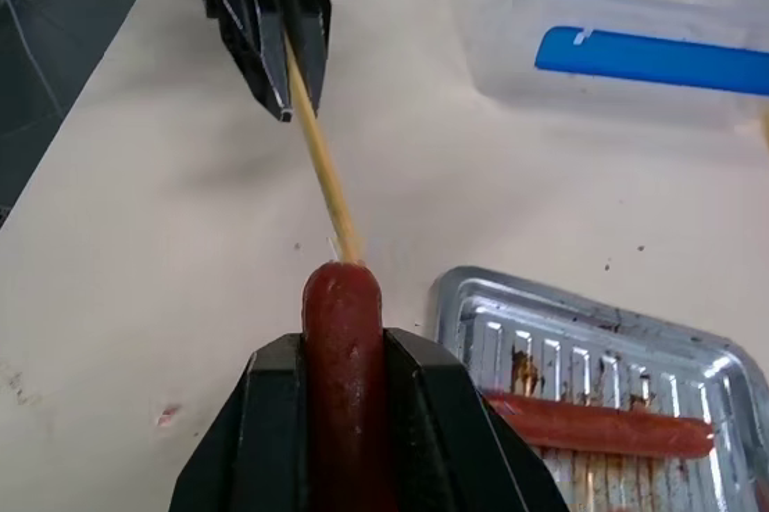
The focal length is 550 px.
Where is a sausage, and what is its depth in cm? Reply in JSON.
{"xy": [543, 422], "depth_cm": 19.2}
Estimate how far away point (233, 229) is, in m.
0.234
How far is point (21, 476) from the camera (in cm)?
17.3
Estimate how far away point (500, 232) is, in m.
0.255
